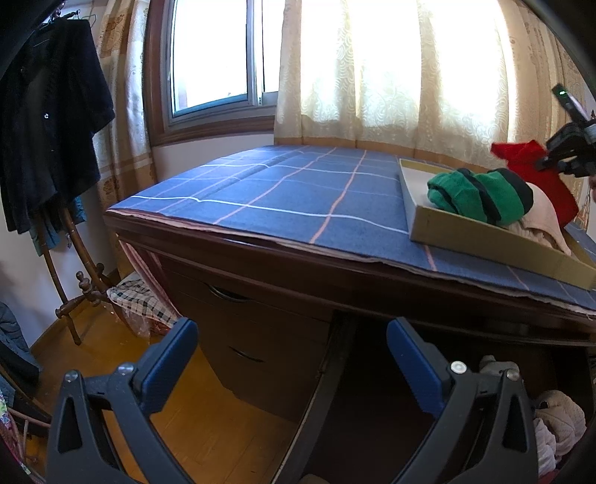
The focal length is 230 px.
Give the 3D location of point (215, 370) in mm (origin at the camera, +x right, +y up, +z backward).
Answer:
(-208, -318, -545)

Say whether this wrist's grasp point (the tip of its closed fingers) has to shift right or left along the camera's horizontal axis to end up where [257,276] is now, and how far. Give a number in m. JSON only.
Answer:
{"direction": "left", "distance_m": 0.030}

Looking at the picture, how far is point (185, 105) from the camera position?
0.895 m

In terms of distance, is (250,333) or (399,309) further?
(250,333)

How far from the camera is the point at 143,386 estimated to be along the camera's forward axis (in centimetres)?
5.6

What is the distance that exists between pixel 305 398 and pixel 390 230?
0.405 meters

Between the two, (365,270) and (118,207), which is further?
(118,207)

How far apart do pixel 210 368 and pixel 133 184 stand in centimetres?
99.7

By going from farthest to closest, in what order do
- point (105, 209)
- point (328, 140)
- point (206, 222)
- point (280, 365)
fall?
1. point (105, 209)
2. point (328, 140)
3. point (280, 365)
4. point (206, 222)

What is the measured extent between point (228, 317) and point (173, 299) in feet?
0.489

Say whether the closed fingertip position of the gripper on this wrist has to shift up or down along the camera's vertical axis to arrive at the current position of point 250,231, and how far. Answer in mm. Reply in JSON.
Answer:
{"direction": "up", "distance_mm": 54}

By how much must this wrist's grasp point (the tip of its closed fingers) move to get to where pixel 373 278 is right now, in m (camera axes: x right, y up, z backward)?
(0.056, 0.018, -0.017)

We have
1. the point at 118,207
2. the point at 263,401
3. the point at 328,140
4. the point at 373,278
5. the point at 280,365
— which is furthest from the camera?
the point at 328,140

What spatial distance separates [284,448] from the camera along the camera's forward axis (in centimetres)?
52.4

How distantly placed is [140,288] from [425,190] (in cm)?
114.0

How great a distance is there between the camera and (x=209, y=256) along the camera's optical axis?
0.674ft

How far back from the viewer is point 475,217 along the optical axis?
15.9 centimetres

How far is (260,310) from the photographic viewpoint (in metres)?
0.291

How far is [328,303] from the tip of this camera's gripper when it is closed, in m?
0.062

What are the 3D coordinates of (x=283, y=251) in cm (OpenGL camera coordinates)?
(-0.6, 0.3, -16.8)

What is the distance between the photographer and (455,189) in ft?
0.561

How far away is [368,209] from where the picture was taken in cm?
21.9

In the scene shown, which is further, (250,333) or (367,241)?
(250,333)

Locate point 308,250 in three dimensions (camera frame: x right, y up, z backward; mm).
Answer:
(12, 3, -163)

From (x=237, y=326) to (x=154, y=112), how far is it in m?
1.209

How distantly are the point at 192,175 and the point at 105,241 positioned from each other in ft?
3.953

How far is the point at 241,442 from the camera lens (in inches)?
21.07
